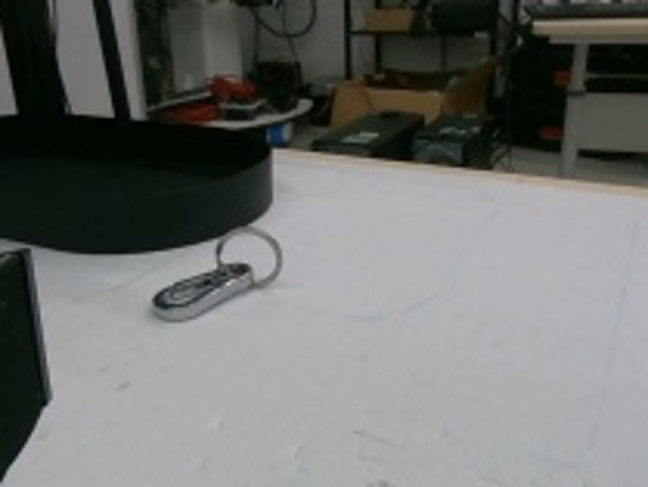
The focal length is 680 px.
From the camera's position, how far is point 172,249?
13.58 inches

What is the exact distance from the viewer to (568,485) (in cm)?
18.5

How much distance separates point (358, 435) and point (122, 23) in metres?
2.601

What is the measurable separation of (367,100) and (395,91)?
0.124 m

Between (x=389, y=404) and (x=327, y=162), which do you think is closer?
(x=389, y=404)

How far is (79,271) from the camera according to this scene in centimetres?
32.4

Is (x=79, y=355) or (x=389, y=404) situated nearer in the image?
(x=389, y=404)

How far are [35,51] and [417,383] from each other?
1.636m

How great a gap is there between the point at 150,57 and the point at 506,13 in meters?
1.629

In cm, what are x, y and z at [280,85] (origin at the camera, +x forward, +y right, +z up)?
(333.1, -21.7, 78.1)

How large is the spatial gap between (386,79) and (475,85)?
1.283ft

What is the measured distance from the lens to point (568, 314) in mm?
272

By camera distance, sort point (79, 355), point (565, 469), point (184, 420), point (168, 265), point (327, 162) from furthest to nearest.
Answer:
point (327, 162), point (168, 265), point (79, 355), point (184, 420), point (565, 469)

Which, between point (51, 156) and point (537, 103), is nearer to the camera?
point (51, 156)

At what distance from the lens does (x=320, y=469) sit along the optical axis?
0.193 meters

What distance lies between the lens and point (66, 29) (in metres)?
2.093

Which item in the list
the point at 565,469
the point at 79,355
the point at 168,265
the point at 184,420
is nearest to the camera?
the point at 565,469

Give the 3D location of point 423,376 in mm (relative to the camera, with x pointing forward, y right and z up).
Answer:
(234, 34, -46)

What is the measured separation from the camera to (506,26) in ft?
9.776

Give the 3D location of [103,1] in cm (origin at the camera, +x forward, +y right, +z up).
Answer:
(44.1, -14.6, 16.1)

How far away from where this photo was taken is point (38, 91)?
164.8cm

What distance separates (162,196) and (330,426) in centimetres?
17.0

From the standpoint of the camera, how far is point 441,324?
26.8 cm
